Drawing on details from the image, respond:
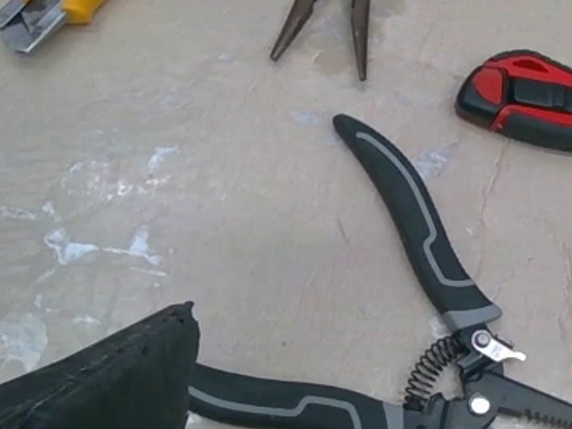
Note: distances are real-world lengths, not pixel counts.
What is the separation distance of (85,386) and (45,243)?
178 mm

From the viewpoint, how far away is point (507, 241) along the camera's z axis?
0.275m

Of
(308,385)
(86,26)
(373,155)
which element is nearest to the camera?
(308,385)

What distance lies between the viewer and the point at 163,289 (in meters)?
0.268

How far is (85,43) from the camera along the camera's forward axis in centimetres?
30.1

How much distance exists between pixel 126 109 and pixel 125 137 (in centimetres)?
1.3

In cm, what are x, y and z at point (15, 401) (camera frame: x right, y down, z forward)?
(-3.5, 2.5, 10.1)

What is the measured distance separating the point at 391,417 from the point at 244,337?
0.061m

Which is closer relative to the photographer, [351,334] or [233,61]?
[351,334]

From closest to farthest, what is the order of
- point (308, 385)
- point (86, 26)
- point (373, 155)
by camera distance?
point (308, 385) < point (373, 155) < point (86, 26)

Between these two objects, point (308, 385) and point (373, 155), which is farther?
point (373, 155)

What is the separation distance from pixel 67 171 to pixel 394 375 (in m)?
0.146

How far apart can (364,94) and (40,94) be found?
12.7 cm

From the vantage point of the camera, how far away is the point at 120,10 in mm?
307

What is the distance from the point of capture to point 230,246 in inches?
10.77

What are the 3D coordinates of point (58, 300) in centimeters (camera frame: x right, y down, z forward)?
(-7.8, 3.1, 26.7)

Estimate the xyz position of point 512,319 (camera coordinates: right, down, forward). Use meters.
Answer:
(0.091, 0.042, 0.264)

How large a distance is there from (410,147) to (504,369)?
3.93 inches

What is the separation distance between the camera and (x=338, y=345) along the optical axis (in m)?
0.261

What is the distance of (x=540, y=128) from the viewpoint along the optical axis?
277mm

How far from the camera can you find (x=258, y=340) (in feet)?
0.859

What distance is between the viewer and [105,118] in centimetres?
29.1
